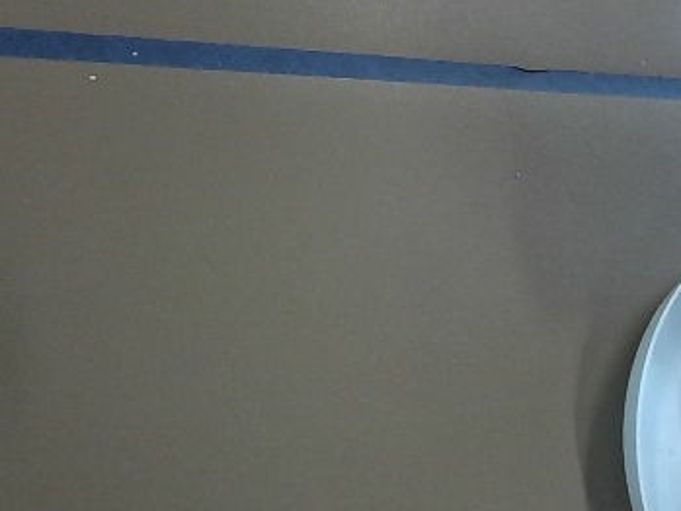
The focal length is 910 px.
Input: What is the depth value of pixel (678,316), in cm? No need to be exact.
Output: 37 centimeters
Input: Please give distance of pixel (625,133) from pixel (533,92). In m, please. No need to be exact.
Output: 0.05 meters
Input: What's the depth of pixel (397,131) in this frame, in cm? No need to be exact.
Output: 34 centimeters
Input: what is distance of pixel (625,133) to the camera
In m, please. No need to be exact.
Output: 0.38 meters
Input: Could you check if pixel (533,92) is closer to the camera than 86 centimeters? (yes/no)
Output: yes
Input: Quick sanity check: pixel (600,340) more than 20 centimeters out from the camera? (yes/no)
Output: yes
